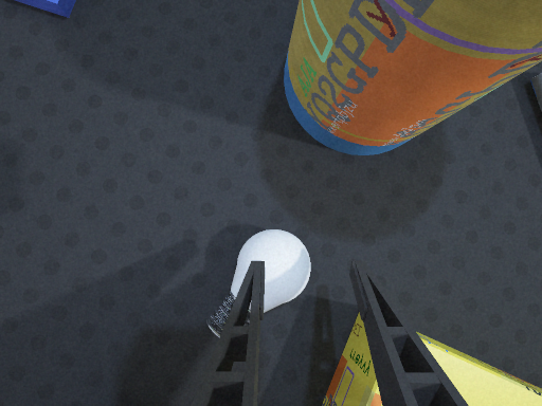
camera-to-bulb at pixel (278,273) distance: 10.8 cm
estimated 3D distance, pixel (91,264) to the bulb at pixel (278,273): 7.7 cm
pixel (468,235) range from camera: 14.2 cm
pixel (303,75) z distance from camera: 11.2 cm
distance camera to pixel (354,326): 13.3 cm
